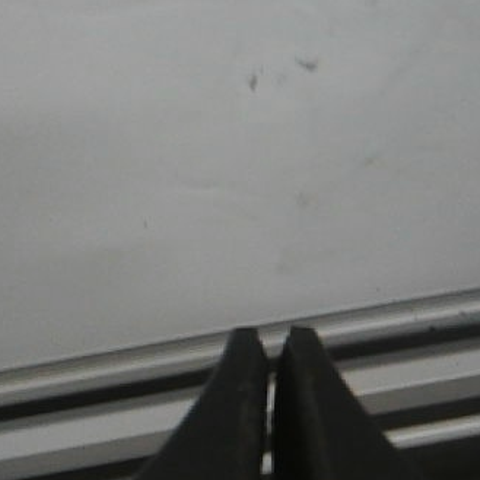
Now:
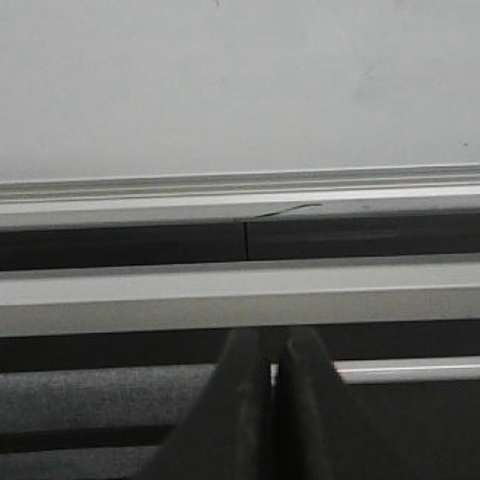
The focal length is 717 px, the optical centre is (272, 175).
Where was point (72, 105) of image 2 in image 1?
[21, 309]
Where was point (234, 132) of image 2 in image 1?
[172, 307]
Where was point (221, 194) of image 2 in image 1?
[167, 355]
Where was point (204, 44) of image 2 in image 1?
[135, 250]
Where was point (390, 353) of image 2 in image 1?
hidden
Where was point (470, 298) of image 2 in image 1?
[399, 397]
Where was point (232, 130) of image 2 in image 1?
[170, 306]
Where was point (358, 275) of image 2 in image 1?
hidden
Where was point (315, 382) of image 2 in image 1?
on the gripper
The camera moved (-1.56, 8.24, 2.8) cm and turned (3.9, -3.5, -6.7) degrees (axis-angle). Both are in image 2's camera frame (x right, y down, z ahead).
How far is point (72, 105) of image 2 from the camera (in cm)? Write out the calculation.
In image 1: (21, 309)
Lens distortion: small
Without the rotation = (21, 309) rotated by (-3.9, 3.5, 6.7) degrees = (50, 329)
Shift in y = 329 − 105 = 224 px
Pixels from centre = 329 − 175 = 154 px
Depth = (focal length × move down − pixels from centre × move ahead) / shift = (717 × 8.24 − 154 × 2.8) / 224 = (5908.08 − 431.2) / 224 = 5476.88 / 224 = 24.5 cm
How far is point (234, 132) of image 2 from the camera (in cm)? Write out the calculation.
In image 1: (172, 307)
Lens distortion: small
Without the rotation = (172, 307) rotated by (-3.9, 3.5, 6.7) degrees = (197, 347)
Shift in y = 347 − 132 = 215 px
Pixels from centre = 347 − 175 = 172 px
Depth = (focal length × move down − pixels from centre × move ahead) / shift = (717 × 8.24 − 172 × 2.8) / 215 = (5908.08 − 481.6) / 215 = 5426.48 / 215 = 25.2 cm
